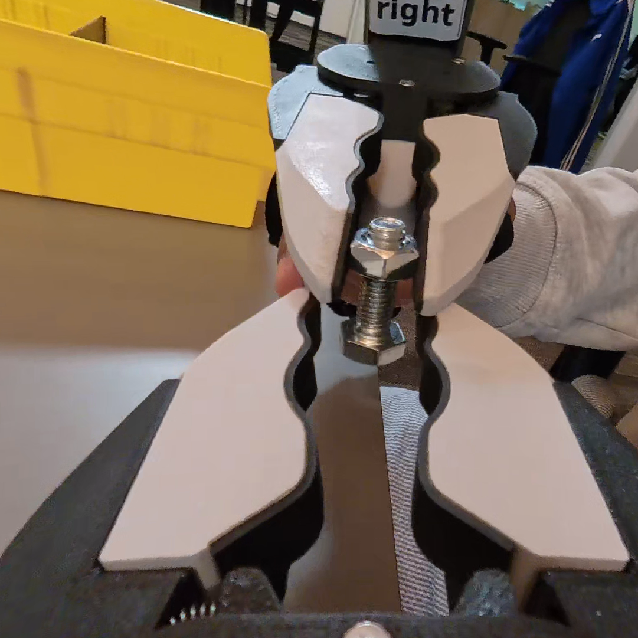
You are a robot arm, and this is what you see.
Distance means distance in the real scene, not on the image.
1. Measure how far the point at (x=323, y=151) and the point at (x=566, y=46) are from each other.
227.8 cm
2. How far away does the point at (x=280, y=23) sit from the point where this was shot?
146.7 cm
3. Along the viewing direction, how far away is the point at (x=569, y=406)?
8.1 cm
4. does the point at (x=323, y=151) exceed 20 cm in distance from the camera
no
